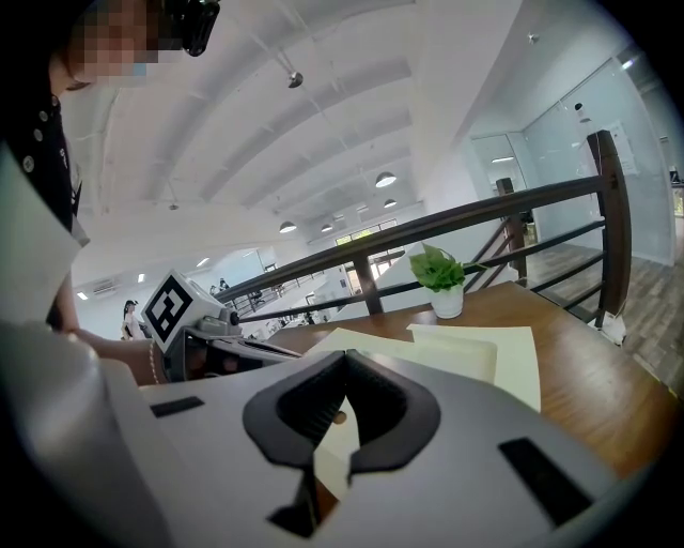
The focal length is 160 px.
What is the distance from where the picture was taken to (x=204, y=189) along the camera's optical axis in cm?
310.2

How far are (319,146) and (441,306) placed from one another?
163.66 inches

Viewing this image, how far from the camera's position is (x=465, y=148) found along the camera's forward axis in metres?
2.093

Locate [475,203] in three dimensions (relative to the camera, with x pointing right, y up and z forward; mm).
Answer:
(446, 238, 452)

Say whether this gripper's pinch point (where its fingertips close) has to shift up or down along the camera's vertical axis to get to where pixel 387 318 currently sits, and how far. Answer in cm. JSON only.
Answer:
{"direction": "down", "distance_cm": 10.3}

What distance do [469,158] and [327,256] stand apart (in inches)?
132.42

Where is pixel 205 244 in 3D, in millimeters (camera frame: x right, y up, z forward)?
(-3951, 779, 3661)

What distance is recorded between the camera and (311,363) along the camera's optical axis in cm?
8.3

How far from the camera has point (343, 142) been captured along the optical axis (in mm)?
3163

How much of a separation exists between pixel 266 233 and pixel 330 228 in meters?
2.300

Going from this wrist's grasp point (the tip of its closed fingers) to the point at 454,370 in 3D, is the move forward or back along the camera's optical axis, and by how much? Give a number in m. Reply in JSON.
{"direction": "forward", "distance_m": 0.125}

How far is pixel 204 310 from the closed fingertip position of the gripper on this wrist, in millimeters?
142

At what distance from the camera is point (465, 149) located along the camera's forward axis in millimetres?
2100

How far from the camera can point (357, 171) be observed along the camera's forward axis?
4.347 m

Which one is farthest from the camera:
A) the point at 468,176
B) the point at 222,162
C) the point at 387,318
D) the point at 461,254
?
the point at 222,162

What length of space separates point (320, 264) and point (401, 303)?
37.4 centimetres

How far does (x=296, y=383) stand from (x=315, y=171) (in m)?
4.885

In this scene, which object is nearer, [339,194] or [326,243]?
[339,194]

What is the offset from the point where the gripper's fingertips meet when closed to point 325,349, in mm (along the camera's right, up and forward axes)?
(-56, -176, 345)

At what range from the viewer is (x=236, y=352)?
124 mm

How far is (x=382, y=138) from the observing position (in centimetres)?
323.1

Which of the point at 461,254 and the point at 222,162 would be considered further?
the point at 222,162

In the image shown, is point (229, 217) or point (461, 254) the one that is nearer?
point (461, 254)

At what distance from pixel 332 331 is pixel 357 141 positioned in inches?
168.10

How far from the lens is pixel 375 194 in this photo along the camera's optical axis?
5076 millimetres

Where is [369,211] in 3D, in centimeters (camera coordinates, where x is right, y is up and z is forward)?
(77.8, 211.4, 538.4)

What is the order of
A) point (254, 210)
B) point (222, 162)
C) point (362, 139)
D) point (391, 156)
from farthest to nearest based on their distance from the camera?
1. point (254, 210)
2. point (391, 156)
3. point (362, 139)
4. point (222, 162)
